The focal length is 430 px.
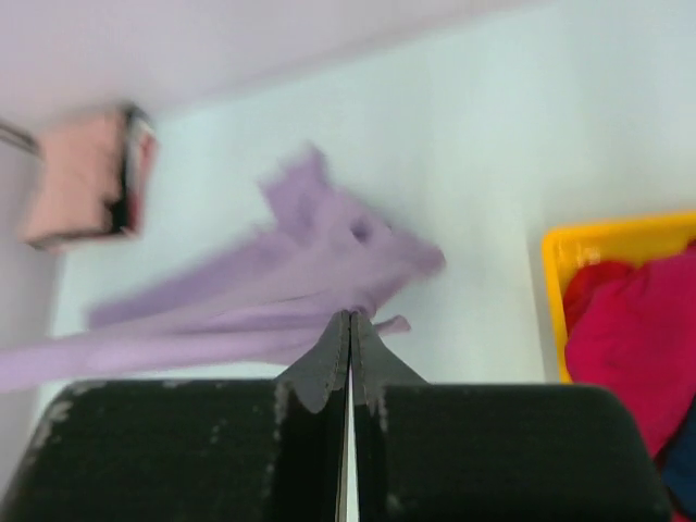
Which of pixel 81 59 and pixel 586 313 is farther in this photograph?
pixel 81 59

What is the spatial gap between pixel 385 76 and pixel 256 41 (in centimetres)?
21.7

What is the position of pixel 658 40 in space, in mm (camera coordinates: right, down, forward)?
(425, -315, 560)

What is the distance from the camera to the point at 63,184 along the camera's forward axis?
0.836 m

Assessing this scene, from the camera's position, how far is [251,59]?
65.5 cm

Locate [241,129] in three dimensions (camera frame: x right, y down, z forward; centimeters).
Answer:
(-20.2, -26.5, 79.0)

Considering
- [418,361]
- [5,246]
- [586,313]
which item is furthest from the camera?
[5,246]

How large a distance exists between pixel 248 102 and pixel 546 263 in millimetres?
608

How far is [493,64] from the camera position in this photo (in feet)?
2.093

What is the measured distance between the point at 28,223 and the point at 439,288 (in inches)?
32.94

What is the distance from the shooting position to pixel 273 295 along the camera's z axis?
0.654 meters

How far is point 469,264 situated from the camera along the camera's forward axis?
0.567 metres

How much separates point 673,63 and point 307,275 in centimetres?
58.0

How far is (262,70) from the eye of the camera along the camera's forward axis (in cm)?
68.1

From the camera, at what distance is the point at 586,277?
1.568ft

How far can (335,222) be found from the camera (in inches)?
25.43

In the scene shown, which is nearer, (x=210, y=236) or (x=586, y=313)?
(x=586, y=313)

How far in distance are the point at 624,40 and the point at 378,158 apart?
1.254 feet

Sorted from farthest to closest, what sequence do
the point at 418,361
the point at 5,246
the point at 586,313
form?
the point at 5,246 > the point at 418,361 > the point at 586,313

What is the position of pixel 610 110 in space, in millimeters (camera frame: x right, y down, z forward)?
(356, -218, 559)

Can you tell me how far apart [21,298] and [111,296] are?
196mm

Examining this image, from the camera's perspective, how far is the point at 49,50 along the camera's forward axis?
24.25 inches
